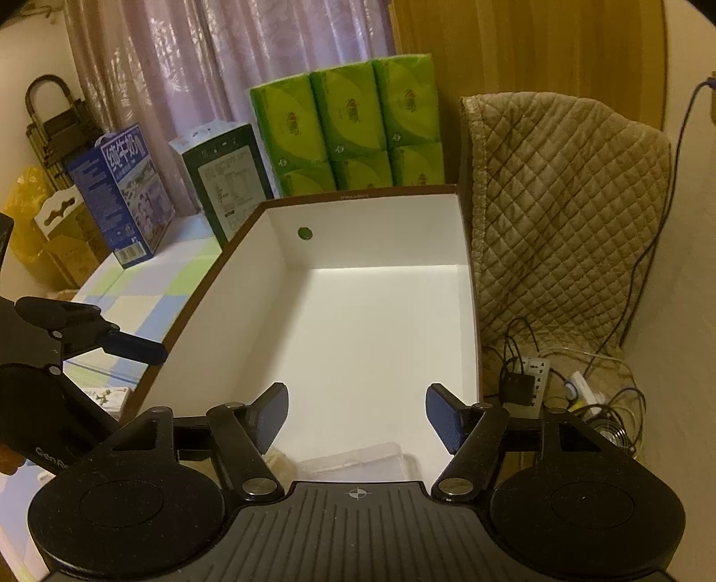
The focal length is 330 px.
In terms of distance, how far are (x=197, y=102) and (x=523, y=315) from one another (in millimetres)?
1631

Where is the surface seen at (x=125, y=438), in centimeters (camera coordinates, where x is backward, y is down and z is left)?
(-6.5, 3.2, 5.8)

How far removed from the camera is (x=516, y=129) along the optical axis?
0.435 meters

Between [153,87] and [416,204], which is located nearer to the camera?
[416,204]

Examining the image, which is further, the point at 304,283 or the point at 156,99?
the point at 156,99

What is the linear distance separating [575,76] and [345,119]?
410mm

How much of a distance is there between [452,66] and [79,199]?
1.742 meters

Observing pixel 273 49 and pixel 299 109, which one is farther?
pixel 273 49

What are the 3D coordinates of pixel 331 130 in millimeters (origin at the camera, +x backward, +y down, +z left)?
(-409, -244, 36)

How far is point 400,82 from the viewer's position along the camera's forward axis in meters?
0.371

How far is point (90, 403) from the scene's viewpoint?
0.396 feet

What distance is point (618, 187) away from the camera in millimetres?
432

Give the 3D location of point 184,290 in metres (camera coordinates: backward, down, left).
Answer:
(-0.517, -0.035, 0.295)

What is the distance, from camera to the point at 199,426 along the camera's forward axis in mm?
83

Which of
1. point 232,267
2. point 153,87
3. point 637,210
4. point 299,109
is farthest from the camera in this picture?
point 153,87

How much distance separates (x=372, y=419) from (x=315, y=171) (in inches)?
13.38

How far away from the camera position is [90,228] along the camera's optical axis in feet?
3.333

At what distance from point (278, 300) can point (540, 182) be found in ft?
1.497

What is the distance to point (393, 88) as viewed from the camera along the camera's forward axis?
37.7 cm

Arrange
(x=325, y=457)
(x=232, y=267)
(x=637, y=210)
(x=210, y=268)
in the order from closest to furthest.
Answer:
1. (x=325, y=457)
2. (x=210, y=268)
3. (x=232, y=267)
4. (x=637, y=210)

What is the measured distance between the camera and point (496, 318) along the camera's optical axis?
0.669 metres

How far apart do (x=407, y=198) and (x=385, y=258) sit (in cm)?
9.6

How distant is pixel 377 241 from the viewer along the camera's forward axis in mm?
426
